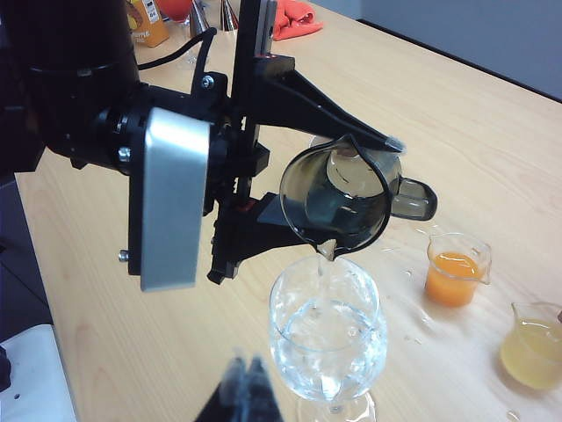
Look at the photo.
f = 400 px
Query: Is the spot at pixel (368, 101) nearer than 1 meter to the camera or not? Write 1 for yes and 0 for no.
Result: 1
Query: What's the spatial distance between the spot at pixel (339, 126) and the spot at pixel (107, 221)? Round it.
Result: 49 centimeters
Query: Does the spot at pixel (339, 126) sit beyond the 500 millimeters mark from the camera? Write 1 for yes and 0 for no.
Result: 0
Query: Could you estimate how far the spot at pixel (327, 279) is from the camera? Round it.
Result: 25 centimeters
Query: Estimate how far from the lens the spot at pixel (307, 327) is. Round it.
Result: 24 centimeters
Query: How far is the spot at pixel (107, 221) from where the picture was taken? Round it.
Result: 59 centimeters
